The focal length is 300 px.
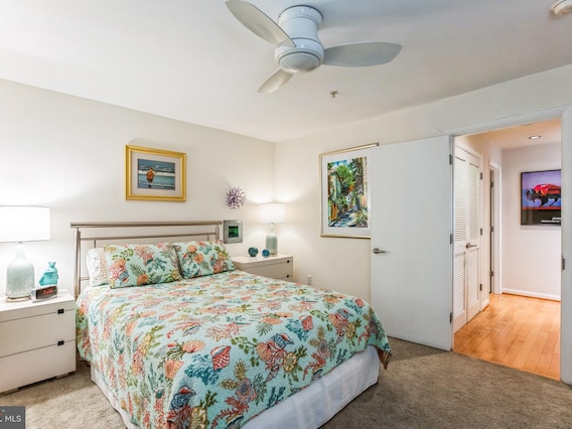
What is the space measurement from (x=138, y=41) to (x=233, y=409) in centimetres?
227

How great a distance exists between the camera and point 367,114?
3.50 m

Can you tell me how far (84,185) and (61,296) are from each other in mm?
1082

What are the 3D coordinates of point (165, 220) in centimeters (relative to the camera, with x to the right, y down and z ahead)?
(-142, 6, 354)

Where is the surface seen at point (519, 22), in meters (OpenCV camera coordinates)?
(1.40, -1.16, 1.87)

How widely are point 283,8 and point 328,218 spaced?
275 cm

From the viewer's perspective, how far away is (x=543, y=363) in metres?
2.79

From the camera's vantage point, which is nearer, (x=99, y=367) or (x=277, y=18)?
(x=277, y=18)

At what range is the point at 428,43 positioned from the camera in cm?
208

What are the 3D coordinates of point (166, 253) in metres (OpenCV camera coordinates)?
(-1.18, 0.38, 2.98)

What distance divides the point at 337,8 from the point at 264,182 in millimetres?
3092

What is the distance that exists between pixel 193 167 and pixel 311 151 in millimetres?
1634

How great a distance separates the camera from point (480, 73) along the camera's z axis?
2.52 metres

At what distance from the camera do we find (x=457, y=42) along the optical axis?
6.80 feet

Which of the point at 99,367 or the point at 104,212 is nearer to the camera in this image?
the point at 99,367

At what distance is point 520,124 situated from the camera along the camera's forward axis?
2668 millimetres

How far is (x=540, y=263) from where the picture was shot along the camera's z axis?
489 centimetres

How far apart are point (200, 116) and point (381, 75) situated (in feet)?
6.75

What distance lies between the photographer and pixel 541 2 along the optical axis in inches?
67.1

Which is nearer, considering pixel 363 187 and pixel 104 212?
pixel 104 212

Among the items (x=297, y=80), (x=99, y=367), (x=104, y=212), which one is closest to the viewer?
(x=99, y=367)

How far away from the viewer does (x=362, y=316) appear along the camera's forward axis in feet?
7.46

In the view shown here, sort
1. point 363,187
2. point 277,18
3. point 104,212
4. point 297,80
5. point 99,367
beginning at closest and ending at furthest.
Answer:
point 277,18, point 99,367, point 297,80, point 104,212, point 363,187
